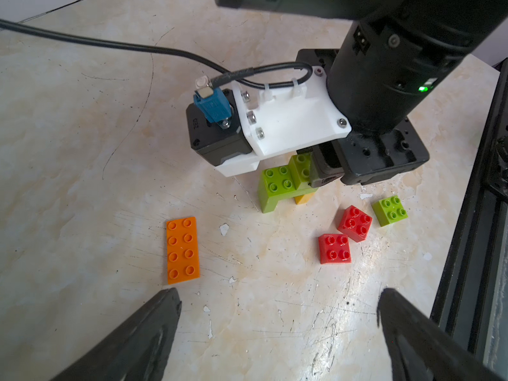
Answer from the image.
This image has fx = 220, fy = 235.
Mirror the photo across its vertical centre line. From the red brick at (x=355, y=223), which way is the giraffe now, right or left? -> Right
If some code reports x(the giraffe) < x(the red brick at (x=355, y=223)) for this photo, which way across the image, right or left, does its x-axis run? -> Right
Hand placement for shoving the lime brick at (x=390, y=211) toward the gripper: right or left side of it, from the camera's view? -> Right
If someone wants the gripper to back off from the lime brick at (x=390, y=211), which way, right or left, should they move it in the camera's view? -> Left
